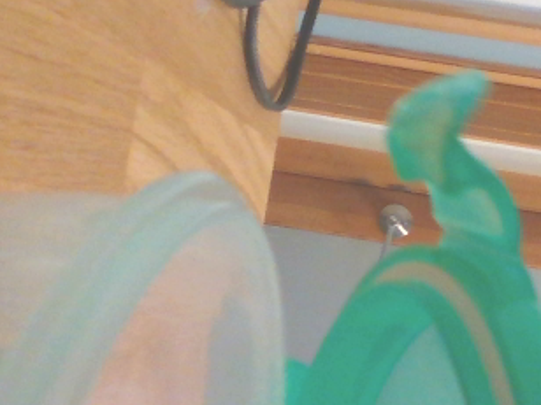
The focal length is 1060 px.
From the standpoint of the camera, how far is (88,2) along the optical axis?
12.32 inches

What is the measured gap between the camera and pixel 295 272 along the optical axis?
1918 millimetres

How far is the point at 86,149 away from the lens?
0.330 metres

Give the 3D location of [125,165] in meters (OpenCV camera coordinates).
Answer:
(-0.049, -0.013, 0.364)

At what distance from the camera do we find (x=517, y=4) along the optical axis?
91.1 cm

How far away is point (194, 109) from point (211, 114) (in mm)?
27

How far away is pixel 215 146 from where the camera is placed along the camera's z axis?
1.540 feet

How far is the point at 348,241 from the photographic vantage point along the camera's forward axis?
1.898 m

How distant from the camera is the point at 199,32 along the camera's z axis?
0.420 m

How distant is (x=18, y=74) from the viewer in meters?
0.279

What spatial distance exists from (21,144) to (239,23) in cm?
20.6

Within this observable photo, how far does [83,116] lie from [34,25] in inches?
1.80

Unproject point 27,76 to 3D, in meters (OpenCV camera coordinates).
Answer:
(-0.063, -0.033, 0.283)

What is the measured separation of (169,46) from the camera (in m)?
0.388

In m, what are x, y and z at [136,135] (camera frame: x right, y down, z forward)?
(-0.046, -0.023, 0.369)
